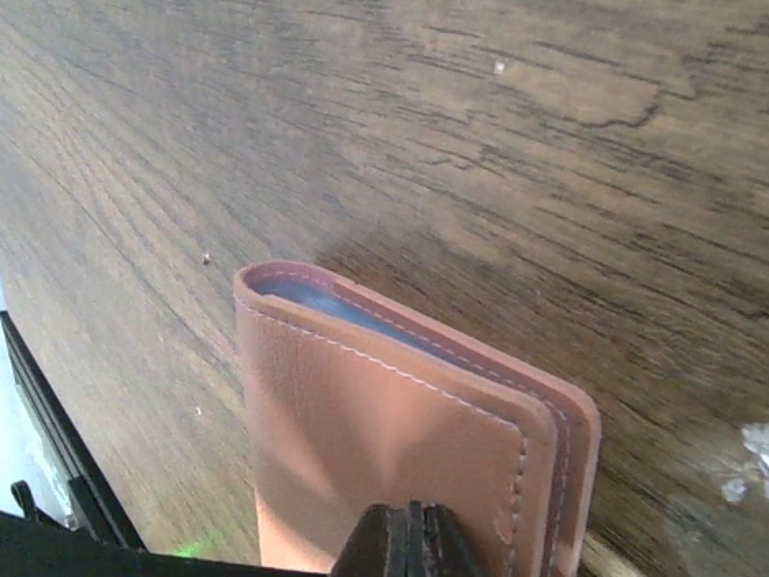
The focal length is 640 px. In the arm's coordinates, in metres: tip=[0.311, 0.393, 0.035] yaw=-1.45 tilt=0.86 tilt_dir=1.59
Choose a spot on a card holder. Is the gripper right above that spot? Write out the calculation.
Card holder: pixel (375, 405)
Going straight down, the gripper lands at: (495, 490)
Gap right in the image ~ -0.010 m
Gap up in the image ~ 0.018 m
Image right, in the arm's axes = (cos(yaw), sin(yaw)) = (cos(-1.45), sin(-1.45)) = (0.121, -0.993)
Image up, in the arm's axes = (-sin(yaw), cos(yaw)) = (0.993, 0.121)
Move = gap right * image right + gap up * image up = -0.010 * (0.121, -0.993) + 0.018 * (0.993, 0.121) = (0.017, 0.012) m
Goal = tip + move = (0.311, 0.393) + (0.017, 0.012) = (0.328, 0.405) m
Length of the move = sqrt(0.017**2 + 0.012**2) = 0.021 m
Lined up (within 0.02 m)? 0.021 >= 0.02, so no
